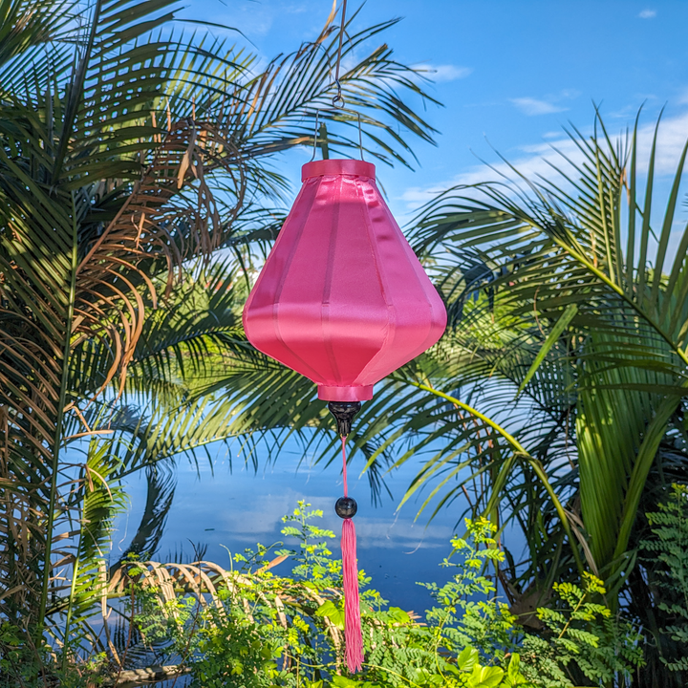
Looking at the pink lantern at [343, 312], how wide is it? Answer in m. 0.28 metres.
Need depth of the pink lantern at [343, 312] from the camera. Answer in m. 1.10 metres.
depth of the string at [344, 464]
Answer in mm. 1213 millimetres.
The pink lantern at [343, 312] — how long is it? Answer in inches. 28 inches.
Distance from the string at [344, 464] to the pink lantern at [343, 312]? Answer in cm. 25 centimetres.
